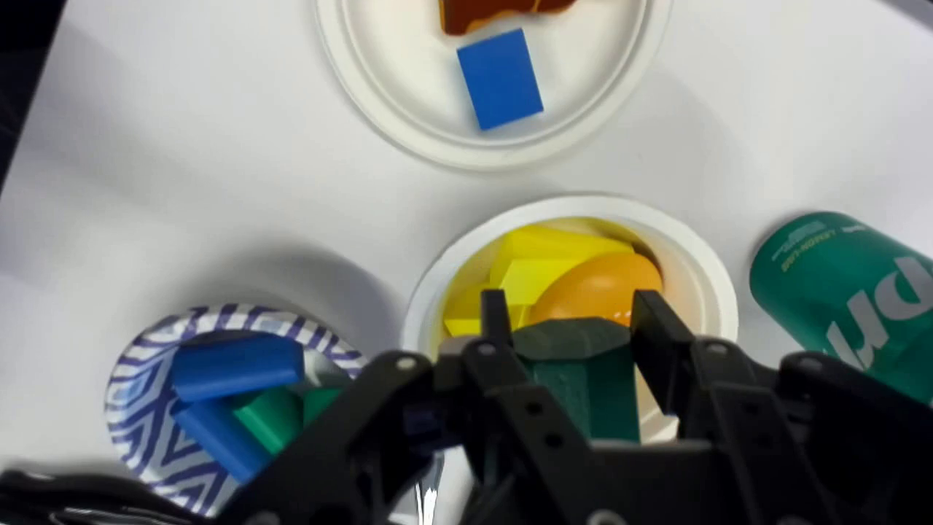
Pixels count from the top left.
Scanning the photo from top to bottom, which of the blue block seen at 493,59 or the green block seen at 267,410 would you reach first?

the blue block

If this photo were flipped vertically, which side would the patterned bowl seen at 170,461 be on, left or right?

left

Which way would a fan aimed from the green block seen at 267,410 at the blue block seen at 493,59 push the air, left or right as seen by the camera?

right

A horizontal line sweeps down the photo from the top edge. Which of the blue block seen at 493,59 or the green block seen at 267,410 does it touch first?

the blue block

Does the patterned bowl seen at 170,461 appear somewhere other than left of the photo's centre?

no

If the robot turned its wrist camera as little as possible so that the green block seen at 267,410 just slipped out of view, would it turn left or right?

right

